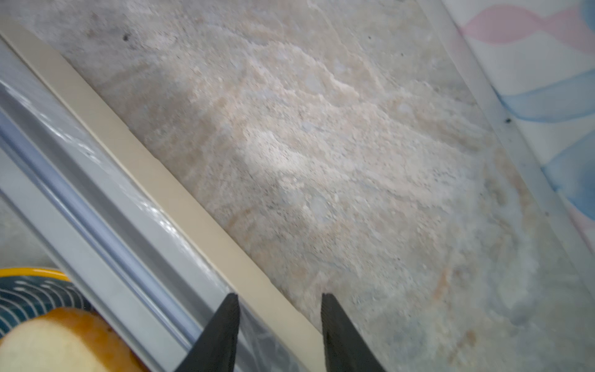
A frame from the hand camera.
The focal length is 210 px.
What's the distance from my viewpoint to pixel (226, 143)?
Its depth is about 6.5 inches.
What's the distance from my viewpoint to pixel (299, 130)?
Its depth is about 6.7 inches.
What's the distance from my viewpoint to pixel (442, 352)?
Its depth is about 6.5 inches.
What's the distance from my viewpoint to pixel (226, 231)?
Its depth is about 6.3 inches.
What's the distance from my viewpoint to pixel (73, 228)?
Its depth is about 4.0 inches.
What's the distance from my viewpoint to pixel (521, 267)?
Its depth is about 7.0 inches.
